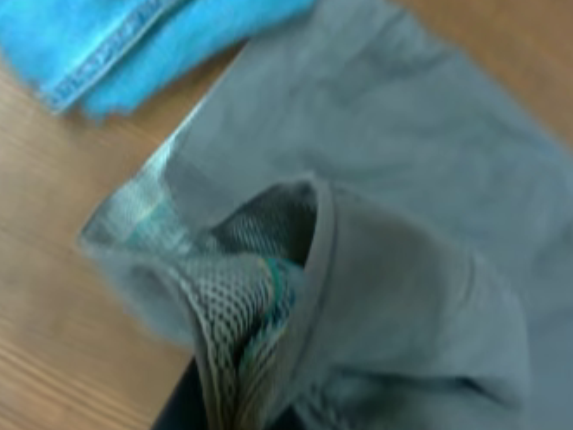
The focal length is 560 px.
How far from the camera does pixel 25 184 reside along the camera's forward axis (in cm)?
27.8

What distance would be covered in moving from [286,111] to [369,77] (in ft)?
0.189

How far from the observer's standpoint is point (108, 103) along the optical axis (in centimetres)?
26.1

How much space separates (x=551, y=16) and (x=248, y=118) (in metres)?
0.233

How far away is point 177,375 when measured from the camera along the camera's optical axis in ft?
1.042

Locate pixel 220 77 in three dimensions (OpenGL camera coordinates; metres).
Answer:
(-0.037, 0.077, -0.307)

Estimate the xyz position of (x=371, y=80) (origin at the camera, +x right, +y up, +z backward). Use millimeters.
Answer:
(50, 81, -339)

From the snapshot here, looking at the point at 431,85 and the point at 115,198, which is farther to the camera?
the point at 431,85

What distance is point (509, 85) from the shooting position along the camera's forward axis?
0.386 m

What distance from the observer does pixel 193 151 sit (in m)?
0.306

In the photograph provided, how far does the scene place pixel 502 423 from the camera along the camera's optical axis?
0.394 m

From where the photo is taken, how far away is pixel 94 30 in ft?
0.764

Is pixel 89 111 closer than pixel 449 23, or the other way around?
pixel 89 111

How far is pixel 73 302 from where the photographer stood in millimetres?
293

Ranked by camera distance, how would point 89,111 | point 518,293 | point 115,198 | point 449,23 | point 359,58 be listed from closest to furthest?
1. point 89,111
2. point 115,198
3. point 359,58
4. point 449,23
5. point 518,293

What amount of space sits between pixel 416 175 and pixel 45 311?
0.231 m

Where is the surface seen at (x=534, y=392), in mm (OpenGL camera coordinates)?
(168, -121, -408)

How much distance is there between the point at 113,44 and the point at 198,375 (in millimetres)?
194

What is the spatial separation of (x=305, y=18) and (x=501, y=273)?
0.684 feet

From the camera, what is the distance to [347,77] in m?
0.333

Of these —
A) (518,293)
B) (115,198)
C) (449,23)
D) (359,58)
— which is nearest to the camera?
(115,198)

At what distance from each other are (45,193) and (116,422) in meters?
0.132

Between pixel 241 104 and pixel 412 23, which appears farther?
pixel 412 23
